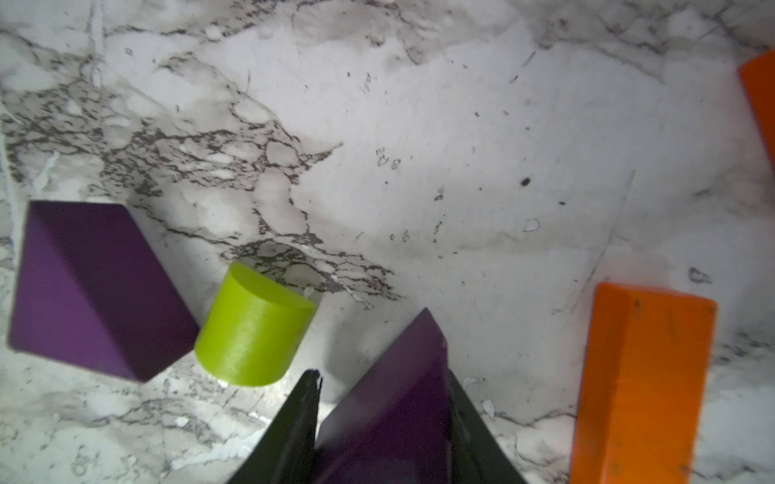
Q1. With x increasing to the right across the image, is the x-coordinate of the orange bar greater than that of the purple triangle?
1) no
2) yes
A1. 2) yes

Q2. Suppose the orange bar slid a tiny bit left within the picture. Would its on-screen distance from the lime green stub grow?
1) yes
2) no
A2. 2) no

Q3. Suppose the lime green stub gets packed so it sits right over the purple triangle. In the photo, does the lime green stub move left or right?
1) left
2) right
A3. 2) right

